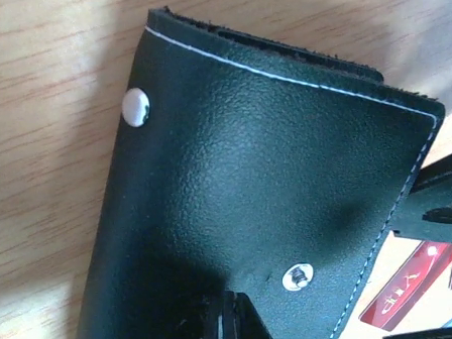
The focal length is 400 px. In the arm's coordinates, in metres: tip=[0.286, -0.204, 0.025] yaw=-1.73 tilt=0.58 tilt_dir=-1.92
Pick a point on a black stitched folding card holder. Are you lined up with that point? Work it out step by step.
Black stitched folding card holder: at (271, 157)
Going straight down, the gripper lands at: (185, 268)
Error right in the picture ≈ 0.012 m
Error up in the picture ≈ 0.040 m
Picture right, in the arm's axes = (cos(yaw), sin(yaw)) = (cos(-1.73), sin(-1.73)) = (-0.159, -0.987)
Picture up, in the arm's axes = (-sin(yaw), cos(yaw)) = (0.987, -0.159)
Move = error right * picture right + error up * picture up = 0.012 * (-0.159, -0.987) + 0.040 * (0.987, -0.159) = (0.038, -0.018) m
New position = tip + move = (0.286, -0.204) + (0.038, -0.018) = (0.324, -0.222) m
Length of the move = sqrt(0.038^2 + (-0.018)^2) = 0.042 m
Lined up (within 0.02 m)? 0.042 >= 0.02, so no
